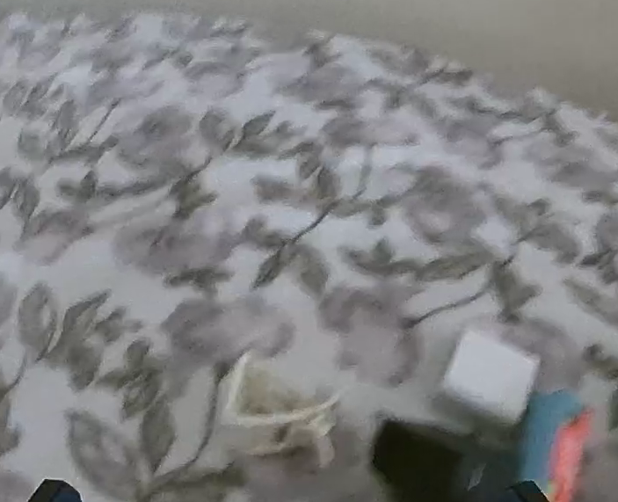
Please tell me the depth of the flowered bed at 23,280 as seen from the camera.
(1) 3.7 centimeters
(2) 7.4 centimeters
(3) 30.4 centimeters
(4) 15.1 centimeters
(3) 30.4 centimeters
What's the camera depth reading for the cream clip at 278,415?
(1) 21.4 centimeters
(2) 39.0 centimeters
(1) 21.4 centimeters
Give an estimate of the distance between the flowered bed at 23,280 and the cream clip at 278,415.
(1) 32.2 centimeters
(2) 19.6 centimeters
(2) 19.6 centimeters
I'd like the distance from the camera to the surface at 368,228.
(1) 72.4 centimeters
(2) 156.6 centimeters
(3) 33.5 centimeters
(3) 33.5 centimeters
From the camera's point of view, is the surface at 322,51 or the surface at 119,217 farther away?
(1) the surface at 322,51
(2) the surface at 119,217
(1) the surface at 322,51
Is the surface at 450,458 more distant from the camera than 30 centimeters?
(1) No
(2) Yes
(1) No
